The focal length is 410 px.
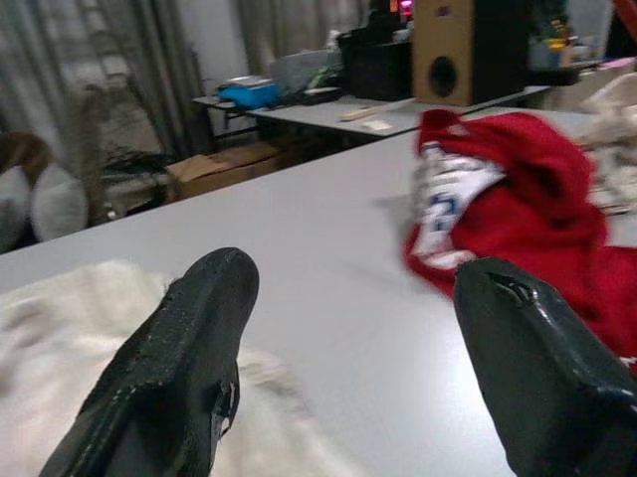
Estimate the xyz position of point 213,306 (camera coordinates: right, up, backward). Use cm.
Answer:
(-2.0, -1.2, -7.4)

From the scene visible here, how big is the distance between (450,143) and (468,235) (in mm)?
117

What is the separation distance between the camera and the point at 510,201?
0.40 meters

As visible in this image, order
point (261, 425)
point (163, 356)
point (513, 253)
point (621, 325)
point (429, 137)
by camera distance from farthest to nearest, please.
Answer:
1. point (429, 137)
2. point (513, 253)
3. point (621, 325)
4. point (261, 425)
5. point (163, 356)

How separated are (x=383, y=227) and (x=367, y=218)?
0.04 m

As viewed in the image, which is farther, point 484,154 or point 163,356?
point 484,154

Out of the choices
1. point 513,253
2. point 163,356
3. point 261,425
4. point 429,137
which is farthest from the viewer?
point 429,137

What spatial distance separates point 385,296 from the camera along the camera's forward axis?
395 mm

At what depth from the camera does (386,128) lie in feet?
3.32

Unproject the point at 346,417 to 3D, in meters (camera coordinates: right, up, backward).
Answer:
(0.016, -0.122, -0.278)

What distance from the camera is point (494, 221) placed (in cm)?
39.6

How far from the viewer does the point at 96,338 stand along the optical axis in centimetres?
20.9

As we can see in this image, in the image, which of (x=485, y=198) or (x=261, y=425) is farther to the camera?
(x=485, y=198)

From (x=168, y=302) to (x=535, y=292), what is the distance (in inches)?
2.58

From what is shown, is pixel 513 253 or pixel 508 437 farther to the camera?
pixel 513 253

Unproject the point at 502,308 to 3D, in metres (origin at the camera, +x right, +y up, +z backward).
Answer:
(0.034, -0.013, -0.077)

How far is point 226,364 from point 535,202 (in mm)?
386

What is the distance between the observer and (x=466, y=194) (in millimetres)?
406

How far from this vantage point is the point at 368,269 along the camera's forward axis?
1.450 ft

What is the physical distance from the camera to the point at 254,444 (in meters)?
0.20

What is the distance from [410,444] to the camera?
0.25 meters

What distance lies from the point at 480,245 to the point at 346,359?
172mm
